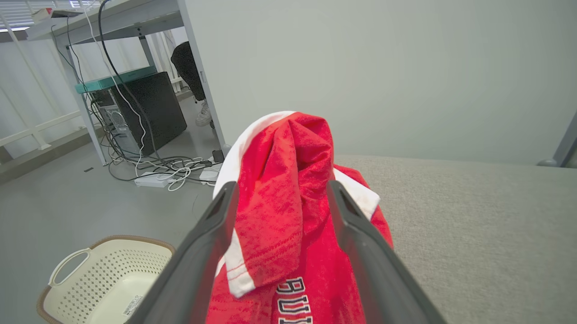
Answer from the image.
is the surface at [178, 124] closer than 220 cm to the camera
yes
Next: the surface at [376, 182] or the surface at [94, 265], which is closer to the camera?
the surface at [376, 182]
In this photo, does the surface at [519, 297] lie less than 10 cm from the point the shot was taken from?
no
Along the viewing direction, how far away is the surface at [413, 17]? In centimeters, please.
47.1 cm
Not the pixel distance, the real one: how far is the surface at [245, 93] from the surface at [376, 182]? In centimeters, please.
54.0 cm
